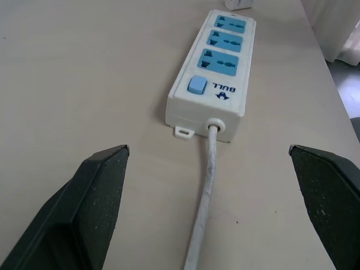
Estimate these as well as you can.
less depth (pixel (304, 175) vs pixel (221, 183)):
pixel (304, 175)
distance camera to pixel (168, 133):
190 mm
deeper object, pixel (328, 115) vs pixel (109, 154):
pixel (328, 115)
